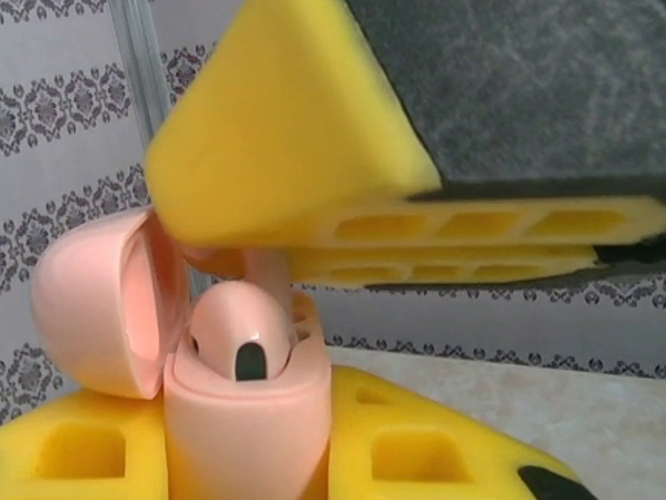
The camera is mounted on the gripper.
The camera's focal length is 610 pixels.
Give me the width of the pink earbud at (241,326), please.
12 mm.

